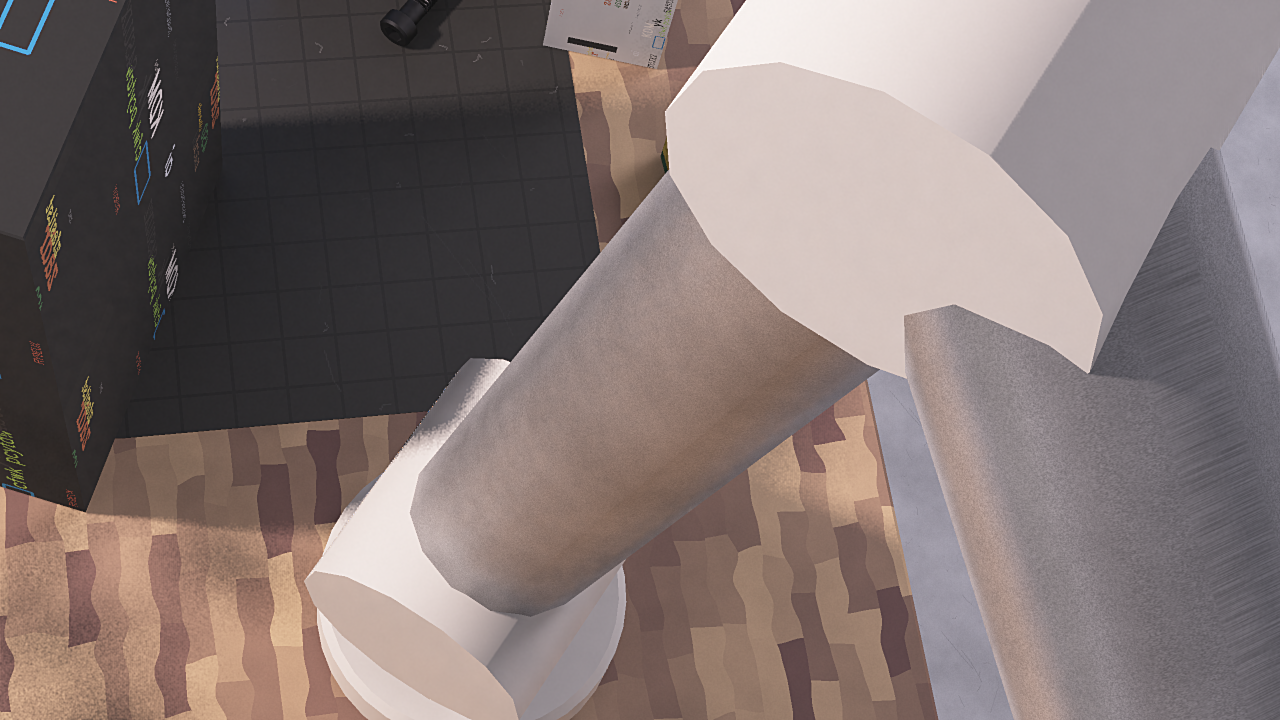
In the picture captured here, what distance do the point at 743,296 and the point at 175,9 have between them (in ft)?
1.39

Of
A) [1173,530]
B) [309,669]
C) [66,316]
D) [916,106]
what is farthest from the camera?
[309,669]

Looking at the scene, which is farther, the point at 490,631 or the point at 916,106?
the point at 490,631

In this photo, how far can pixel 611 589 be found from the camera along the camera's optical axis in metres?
1.07

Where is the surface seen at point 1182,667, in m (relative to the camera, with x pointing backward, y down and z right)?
(-0.510, 0.068, 0.120)

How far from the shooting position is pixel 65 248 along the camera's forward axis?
878mm

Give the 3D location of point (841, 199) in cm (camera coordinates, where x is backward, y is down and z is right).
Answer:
(-49.8, -3.5, 4.3)

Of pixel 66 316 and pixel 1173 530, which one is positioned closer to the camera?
pixel 1173 530

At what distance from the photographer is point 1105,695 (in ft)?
1.70

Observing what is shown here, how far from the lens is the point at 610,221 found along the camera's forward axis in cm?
118.0

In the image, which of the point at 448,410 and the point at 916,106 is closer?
the point at 916,106

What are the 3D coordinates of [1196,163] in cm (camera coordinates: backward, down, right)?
(-50.1, -4.3, 12.1)

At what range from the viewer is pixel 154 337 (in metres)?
1.12

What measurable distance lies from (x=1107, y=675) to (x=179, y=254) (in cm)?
69.3

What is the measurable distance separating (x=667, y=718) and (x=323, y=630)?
16.7cm

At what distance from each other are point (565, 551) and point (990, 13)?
40.2 centimetres

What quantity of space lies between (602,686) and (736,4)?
385mm

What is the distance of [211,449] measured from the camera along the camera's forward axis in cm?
110.2

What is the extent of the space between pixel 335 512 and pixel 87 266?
22.0 centimetres

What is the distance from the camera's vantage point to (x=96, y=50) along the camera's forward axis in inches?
33.28

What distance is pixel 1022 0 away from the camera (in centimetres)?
47.0

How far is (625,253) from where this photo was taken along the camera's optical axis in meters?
0.67

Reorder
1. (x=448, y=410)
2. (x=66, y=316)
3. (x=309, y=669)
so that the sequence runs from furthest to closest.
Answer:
(x=309, y=669) → (x=448, y=410) → (x=66, y=316)
